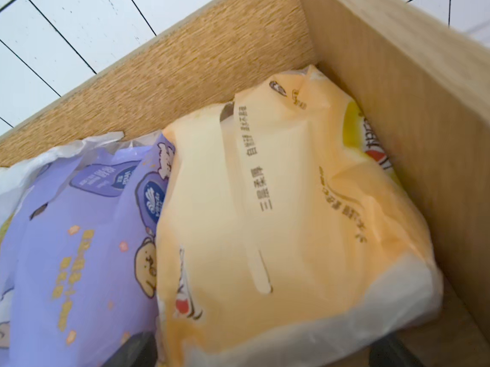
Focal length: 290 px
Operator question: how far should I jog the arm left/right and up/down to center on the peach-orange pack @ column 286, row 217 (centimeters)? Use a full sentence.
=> Pointing the fingers straight at the peach-orange pack @ column 286, row 217 calls for a shift of 0.7 centimetres to the right and 3.2 centimetres up.
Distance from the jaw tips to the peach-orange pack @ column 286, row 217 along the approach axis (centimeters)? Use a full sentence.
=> The fingertips would draw even with the peach-orange pack @ column 286, row 217 after a forward move of 2.5 centimetres.
